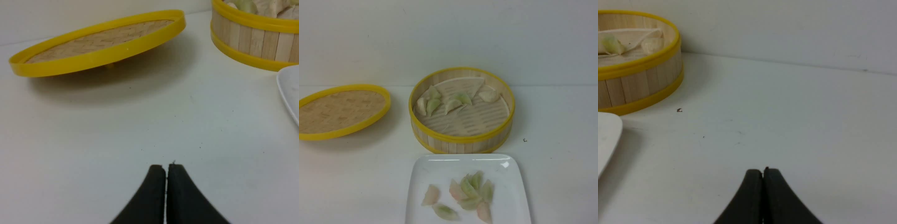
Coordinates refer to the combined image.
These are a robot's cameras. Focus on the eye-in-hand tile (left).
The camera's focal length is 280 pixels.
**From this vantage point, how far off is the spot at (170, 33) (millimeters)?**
About 351mm from the camera.

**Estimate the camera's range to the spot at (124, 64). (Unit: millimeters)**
Close to 451mm.

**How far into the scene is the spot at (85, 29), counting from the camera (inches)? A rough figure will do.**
Around 20in.

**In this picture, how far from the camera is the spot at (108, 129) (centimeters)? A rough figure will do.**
Maybe 34cm.

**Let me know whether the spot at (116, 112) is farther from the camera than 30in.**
No.

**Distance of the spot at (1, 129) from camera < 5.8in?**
No.

